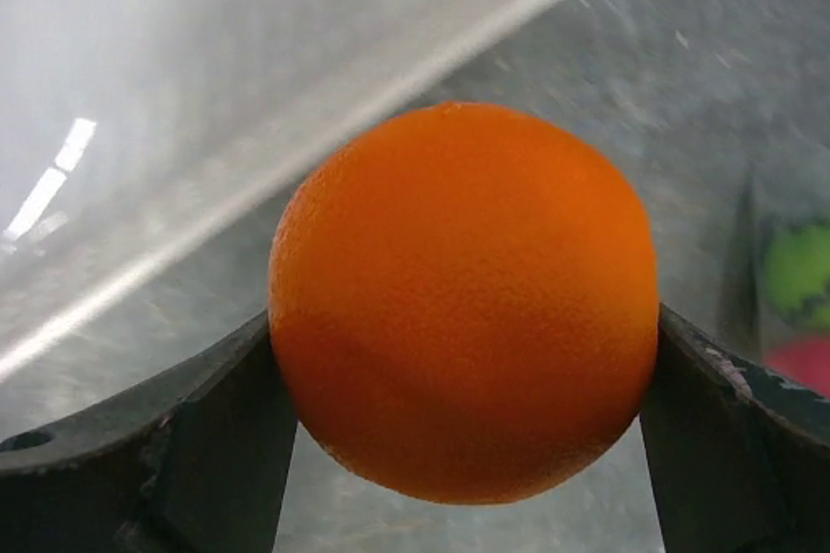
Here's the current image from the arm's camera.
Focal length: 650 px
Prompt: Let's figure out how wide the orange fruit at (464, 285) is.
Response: 6.9 cm.

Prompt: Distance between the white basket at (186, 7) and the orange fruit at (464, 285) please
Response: 22.3 cm.

